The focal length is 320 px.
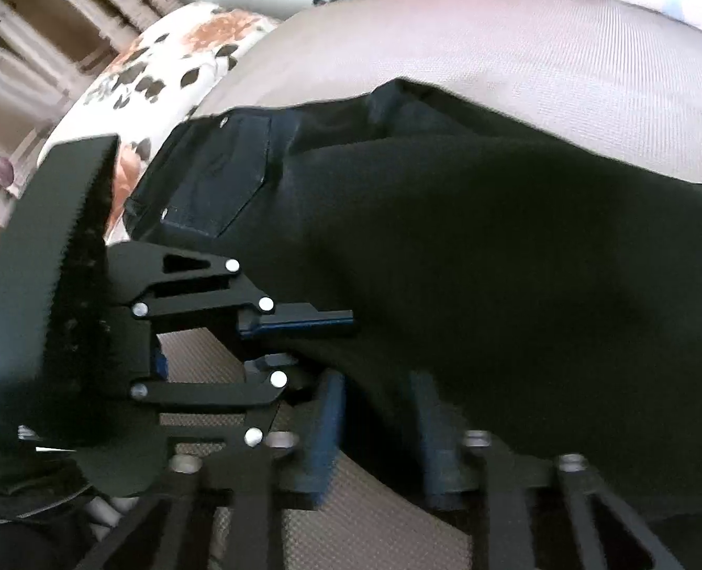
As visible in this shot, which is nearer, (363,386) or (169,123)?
(363,386)

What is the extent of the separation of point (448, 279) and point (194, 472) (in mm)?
127

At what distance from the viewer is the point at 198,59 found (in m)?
0.476

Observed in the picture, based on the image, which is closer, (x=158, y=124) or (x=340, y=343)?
(x=340, y=343)

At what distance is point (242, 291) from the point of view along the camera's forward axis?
15.1 cm

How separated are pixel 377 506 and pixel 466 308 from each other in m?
0.104

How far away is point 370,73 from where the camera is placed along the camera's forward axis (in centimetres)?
26.4

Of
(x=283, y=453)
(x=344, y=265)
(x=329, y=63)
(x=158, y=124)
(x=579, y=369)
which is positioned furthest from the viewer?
(x=158, y=124)

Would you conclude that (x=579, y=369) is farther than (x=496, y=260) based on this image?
No

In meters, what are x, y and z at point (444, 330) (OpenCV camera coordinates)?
(0.042, 0.020, 0.139)

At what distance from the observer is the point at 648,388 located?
8.6 centimetres

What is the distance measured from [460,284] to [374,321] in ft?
0.149

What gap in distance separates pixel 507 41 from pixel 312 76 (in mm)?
214

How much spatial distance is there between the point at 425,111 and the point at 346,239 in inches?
4.05

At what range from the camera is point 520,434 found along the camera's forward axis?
0.351 ft

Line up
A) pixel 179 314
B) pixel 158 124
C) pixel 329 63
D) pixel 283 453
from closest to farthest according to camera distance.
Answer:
pixel 283 453
pixel 179 314
pixel 329 63
pixel 158 124

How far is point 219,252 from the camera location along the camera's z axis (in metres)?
0.231

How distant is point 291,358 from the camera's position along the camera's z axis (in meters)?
0.140

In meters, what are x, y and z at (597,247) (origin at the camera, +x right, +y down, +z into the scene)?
(0.109, -0.018, 0.112)

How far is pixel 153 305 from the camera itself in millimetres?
128

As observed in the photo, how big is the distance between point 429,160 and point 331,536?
202 millimetres

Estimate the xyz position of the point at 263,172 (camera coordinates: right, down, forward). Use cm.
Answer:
(-6.8, -8.5, 23.0)

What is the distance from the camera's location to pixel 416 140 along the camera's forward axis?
0.524ft
